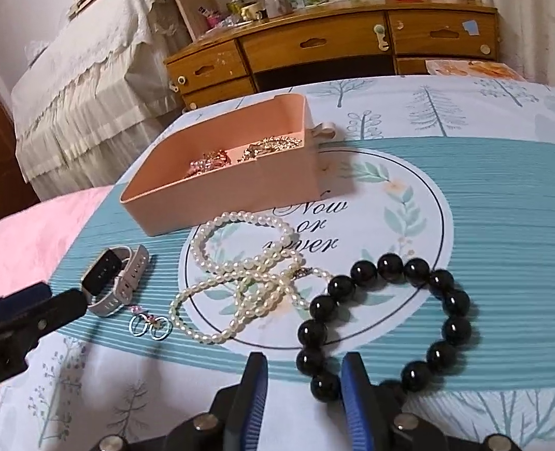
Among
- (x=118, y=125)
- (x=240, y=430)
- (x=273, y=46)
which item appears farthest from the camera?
(x=118, y=125)

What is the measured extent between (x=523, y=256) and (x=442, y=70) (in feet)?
2.262

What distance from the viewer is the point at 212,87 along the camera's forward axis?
113.5 cm

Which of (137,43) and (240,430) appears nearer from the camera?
(240,430)

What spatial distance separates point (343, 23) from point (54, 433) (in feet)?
3.601

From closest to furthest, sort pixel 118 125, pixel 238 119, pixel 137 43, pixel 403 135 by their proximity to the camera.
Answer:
pixel 403 135
pixel 238 119
pixel 137 43
pixel 118 125

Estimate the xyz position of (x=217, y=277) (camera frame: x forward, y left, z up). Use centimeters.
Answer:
(21.1, 4.1, -3.5)

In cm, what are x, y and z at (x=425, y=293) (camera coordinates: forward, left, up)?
(15.7, -8.1, -3.5)

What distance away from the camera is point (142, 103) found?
46.26 inches

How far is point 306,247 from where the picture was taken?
21.0 cm

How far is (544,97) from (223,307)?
451 millimetres

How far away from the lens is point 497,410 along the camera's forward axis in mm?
98

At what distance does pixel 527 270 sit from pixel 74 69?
1814mm

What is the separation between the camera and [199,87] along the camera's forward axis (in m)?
1.148

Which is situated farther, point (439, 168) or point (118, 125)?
point (118, 125)

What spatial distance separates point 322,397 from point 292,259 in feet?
0.319

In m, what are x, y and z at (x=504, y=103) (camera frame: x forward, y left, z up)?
(0.285, -0.258, 0.159)

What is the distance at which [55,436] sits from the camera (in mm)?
158

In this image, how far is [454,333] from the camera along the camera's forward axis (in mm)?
123

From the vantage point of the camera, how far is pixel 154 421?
150mm

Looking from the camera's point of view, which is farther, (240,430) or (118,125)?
(118,125)

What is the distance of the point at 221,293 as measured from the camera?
0.205 meters

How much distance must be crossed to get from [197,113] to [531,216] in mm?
518
